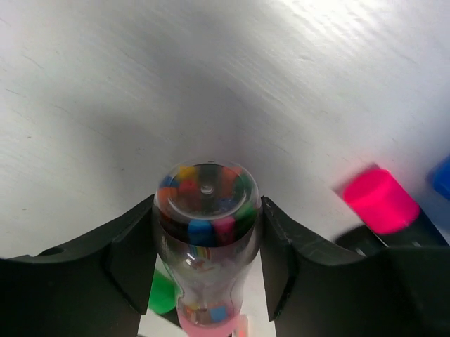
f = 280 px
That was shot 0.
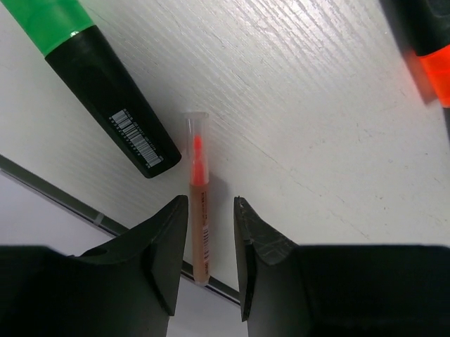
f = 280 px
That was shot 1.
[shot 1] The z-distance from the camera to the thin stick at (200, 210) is 163 mm.
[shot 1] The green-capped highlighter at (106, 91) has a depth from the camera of 124 mm.
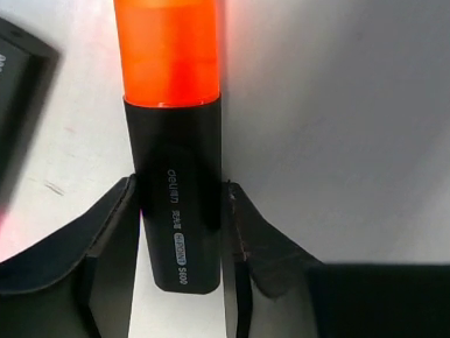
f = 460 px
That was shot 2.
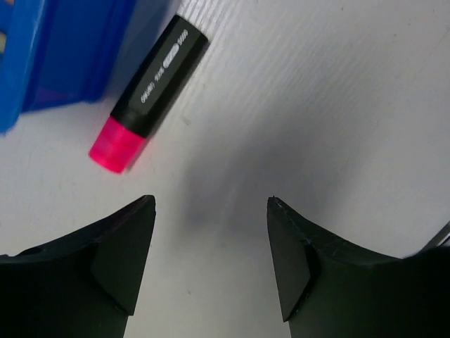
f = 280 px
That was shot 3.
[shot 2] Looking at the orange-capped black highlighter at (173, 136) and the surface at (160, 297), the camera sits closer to the orange-capped black highlighter at (173, 136).
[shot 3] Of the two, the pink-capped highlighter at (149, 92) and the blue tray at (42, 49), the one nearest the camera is the blue tray.
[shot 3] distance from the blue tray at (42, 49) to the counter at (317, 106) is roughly 150 mm
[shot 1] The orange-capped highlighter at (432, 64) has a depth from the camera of 128 mm.
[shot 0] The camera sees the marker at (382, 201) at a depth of 137 mm.
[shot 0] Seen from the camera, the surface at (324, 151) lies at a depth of 140 mm.
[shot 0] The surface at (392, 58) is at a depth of 115 mm.
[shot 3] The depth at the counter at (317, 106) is 178 mm.
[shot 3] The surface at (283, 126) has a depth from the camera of 183 mm.
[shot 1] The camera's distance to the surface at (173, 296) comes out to 106 mm.
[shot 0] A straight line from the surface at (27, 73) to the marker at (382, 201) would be 180 mm long.
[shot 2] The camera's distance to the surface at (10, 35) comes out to 124 mm.
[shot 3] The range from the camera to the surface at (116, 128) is 170 mm.
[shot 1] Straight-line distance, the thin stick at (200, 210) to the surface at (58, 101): 95 mm.
